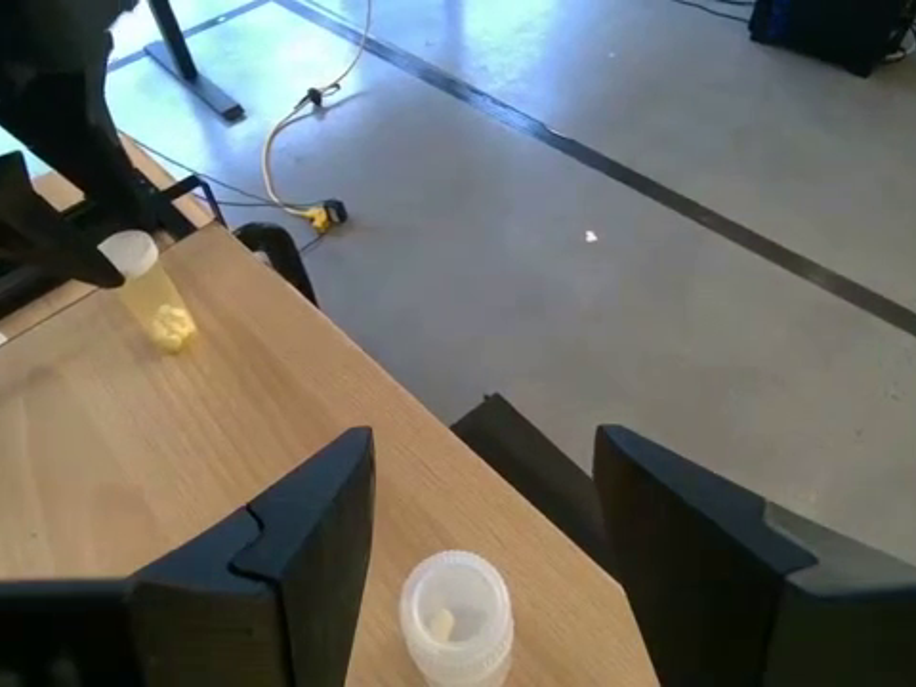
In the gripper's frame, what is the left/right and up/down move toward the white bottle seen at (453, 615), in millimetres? left: 6 mm; down: 79 mm
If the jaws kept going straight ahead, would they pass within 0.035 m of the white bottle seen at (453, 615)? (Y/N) N
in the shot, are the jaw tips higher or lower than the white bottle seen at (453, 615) higher
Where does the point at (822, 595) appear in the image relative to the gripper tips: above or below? below
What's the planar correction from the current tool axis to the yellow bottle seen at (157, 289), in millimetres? left: 142 mm; down: 22 mm
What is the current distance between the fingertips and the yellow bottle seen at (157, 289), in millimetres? 232 mm
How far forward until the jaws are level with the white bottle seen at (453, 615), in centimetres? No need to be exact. 4 cm
